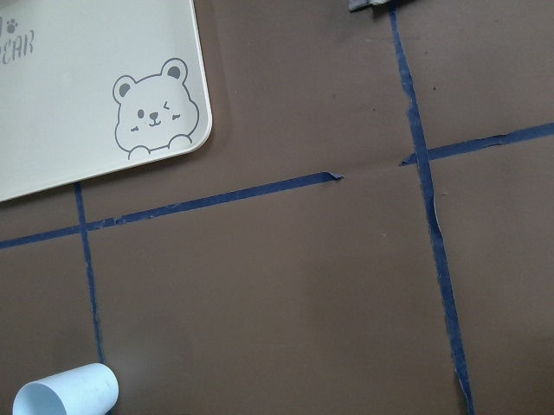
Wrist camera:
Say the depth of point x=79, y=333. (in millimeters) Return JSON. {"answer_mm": 491}
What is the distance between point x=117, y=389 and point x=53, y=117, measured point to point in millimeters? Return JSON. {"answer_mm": 343}
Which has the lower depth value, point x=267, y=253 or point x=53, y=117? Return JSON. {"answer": "point x=267, y=253"}
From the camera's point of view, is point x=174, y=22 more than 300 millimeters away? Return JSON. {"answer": true}
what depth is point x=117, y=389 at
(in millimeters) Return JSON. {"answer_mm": 467}
